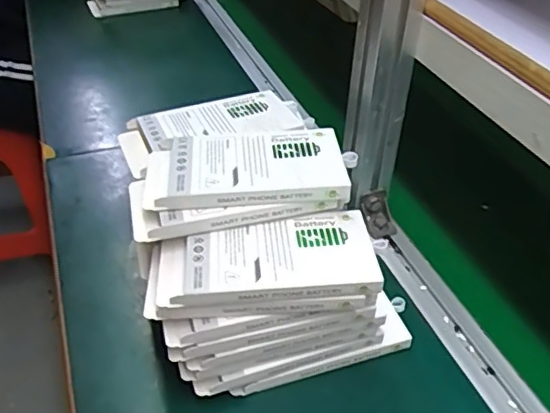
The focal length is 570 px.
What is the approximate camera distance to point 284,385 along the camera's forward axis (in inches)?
17.20

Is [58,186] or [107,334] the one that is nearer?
[107,334]

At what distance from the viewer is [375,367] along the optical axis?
17.77 inches

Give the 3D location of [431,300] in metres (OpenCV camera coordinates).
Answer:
(0.142, 0.085, 0.516)

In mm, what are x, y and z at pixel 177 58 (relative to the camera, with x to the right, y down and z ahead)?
(-156, -238, 911)

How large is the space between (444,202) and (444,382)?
224 mm

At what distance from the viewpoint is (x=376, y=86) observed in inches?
19.53

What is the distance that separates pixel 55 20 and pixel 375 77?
617 millimetres

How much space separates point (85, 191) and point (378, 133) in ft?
1.044

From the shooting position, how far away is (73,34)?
891 millimetres

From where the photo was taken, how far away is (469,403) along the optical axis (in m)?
0.432

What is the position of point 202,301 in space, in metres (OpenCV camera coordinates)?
(-0.047, 0.062, 0.373)

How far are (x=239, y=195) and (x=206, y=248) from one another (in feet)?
0.145

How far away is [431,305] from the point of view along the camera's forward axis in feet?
1.663

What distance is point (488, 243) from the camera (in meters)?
0.614

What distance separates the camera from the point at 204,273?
37.8 cm

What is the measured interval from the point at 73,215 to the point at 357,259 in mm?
333

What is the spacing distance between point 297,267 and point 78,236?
26.6 cm

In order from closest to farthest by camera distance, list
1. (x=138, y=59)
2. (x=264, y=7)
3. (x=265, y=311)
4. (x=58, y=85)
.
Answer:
(x=265, y=311) → (x=58, y=85) → (x=138, y=59) → (x=264, y=7)

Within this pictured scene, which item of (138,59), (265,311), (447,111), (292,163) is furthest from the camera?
(138,59)

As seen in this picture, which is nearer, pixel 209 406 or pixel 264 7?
pixel 209 406

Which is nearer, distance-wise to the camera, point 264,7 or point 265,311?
point 265,311

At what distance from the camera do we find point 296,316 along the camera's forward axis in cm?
39.4
